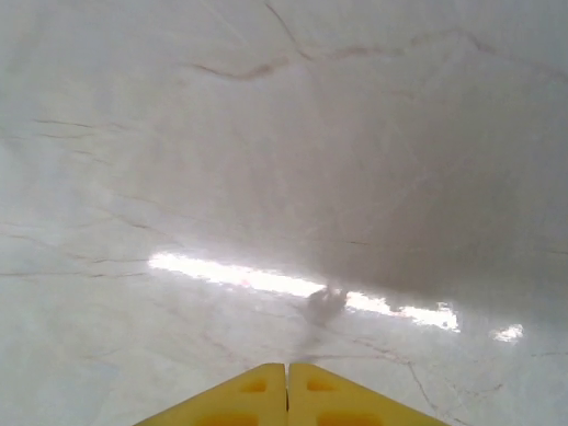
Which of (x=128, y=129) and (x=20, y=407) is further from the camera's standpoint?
(x=20, y=407)

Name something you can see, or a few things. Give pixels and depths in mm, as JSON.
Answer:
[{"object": "key", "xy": [325, 301], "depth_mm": 122}]

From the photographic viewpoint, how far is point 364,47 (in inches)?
4.03

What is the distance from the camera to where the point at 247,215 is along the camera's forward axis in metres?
0.12

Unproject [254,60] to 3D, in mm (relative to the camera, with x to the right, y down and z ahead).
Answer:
(-7, -39, 110)

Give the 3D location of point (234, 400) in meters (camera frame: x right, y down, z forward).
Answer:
(-0.009, 0.032, 0.073)

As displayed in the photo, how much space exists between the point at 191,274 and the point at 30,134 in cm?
6.8

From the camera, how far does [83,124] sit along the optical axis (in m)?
0.13

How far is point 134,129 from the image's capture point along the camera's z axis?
125mm

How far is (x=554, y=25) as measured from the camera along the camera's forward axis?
91 mm

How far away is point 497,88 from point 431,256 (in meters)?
0.04

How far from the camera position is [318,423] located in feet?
0.23

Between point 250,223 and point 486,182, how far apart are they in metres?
0.06

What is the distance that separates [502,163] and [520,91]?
0.053 ft

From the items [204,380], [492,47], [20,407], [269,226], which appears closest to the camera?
[492,47]

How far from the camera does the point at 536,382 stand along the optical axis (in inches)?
4.39

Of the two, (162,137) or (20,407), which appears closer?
(162,137)

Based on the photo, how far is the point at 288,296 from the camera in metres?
0.12
